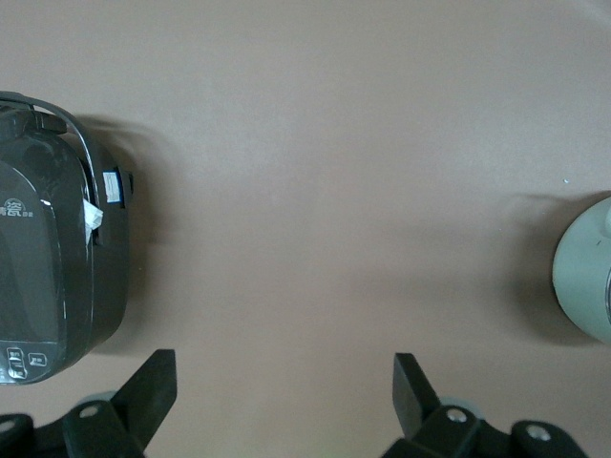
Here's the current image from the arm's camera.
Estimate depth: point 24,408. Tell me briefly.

From the viewpoint of this photo, point 24,408 is 69.4 cm away.

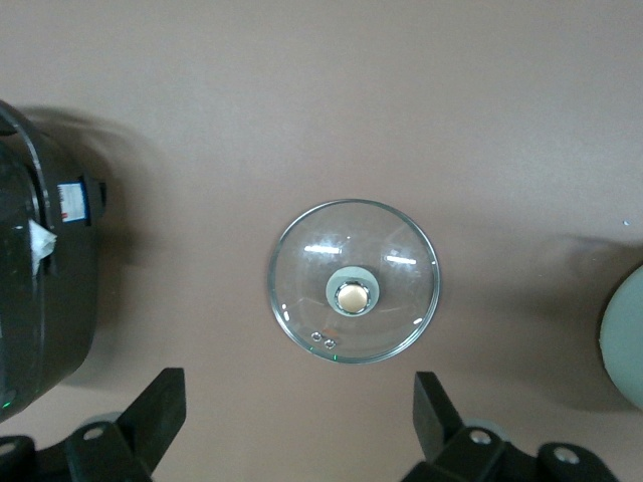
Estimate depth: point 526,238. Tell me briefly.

From the viewpoint of this photo, point 526,238 is 52.8 cm away.

